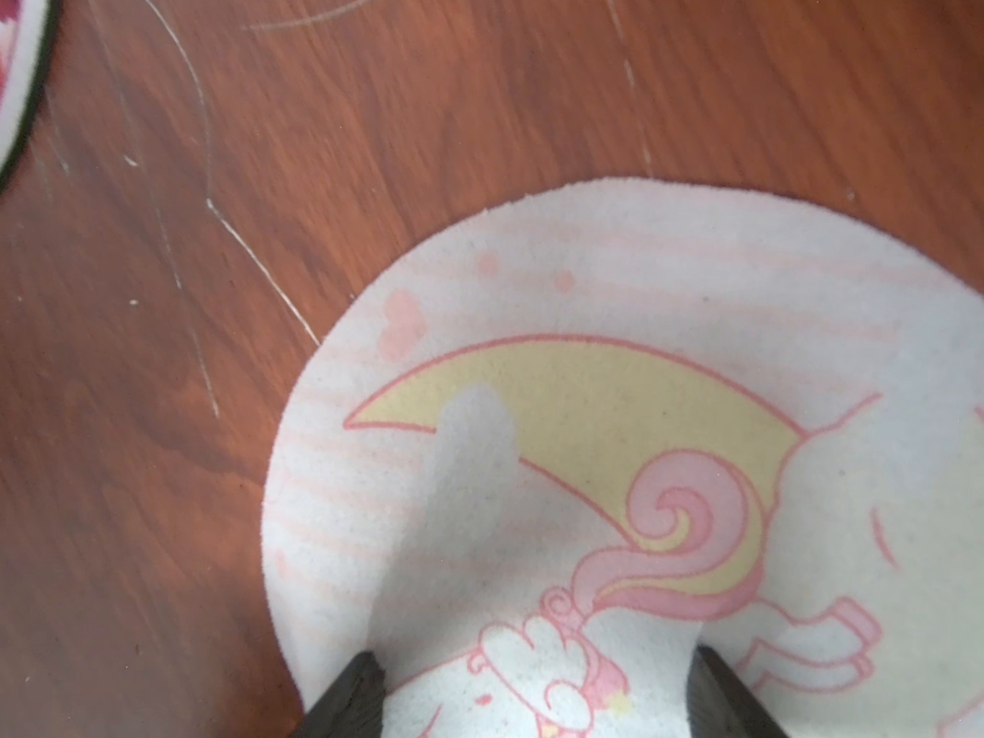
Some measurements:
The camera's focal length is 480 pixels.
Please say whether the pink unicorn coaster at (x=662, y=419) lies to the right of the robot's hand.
yes
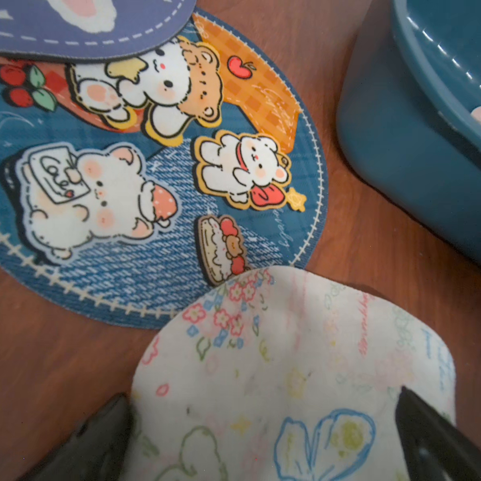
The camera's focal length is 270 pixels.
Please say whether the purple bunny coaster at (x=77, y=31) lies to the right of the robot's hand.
no
